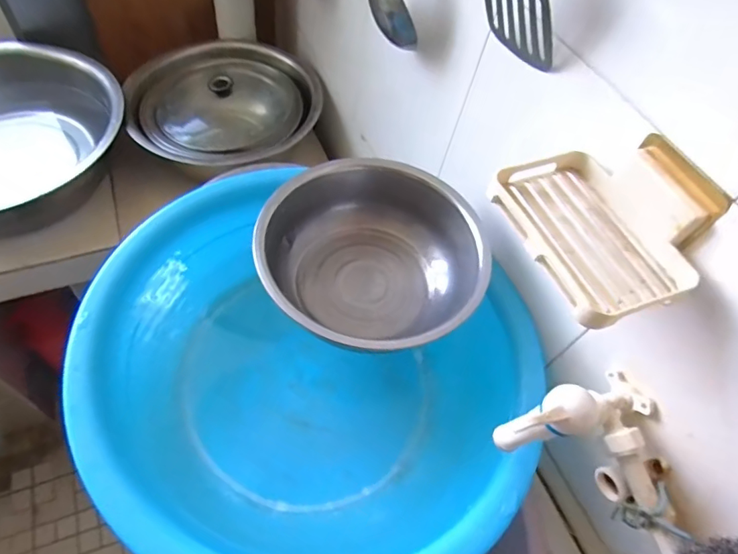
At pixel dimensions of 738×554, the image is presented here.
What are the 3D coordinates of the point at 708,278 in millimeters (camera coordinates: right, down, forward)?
(213, 1, 324)

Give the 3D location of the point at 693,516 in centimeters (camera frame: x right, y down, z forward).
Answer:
(23.8, 17.8, 37.9)

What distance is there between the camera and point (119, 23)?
892mm

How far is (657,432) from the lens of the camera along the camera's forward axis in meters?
0.396

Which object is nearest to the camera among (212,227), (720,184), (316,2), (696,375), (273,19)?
(720,184)

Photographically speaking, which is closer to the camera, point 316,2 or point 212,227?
point 212,227

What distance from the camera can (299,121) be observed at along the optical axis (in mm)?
827

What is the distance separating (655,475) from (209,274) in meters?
0.452

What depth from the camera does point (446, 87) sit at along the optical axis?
1.732 feet

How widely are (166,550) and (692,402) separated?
1.320 ft

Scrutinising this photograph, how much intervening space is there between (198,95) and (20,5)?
0.359 metres

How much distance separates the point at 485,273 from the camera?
1.477 feet

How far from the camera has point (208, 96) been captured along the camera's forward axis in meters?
0.865

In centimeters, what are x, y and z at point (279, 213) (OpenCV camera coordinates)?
(-9.1, -6.4, 47.6)

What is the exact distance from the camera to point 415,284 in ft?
1.652

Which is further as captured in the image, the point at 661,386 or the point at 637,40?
the point at 661,386

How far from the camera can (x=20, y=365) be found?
1047 millimetres

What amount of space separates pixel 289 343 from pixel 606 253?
350 mm

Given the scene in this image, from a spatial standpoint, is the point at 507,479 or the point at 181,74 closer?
the point at 507,479

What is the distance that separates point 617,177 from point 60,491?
138.8 centimetres

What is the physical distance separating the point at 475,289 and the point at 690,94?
206mm

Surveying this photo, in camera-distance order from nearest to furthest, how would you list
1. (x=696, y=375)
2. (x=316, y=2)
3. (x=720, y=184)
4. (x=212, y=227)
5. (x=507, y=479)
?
(x=720, y=184) → (x=696, y=375) → (x=507, y=479) → (x=212, y=227) → (x=316, y=2)

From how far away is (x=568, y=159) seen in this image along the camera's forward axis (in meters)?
0.374
